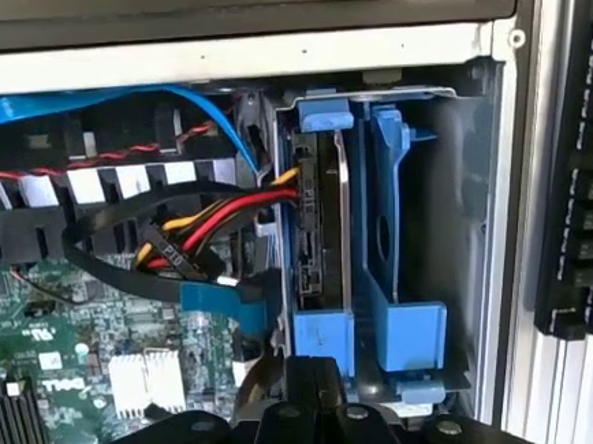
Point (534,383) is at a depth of 40.7 centimetres.
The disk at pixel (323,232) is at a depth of 18.9 centimetres.
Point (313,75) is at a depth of 17.8 centimetres.
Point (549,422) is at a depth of 42.0 centimetres.
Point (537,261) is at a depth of 36.9 centimetres.
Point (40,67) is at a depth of 14.6 centimetres.
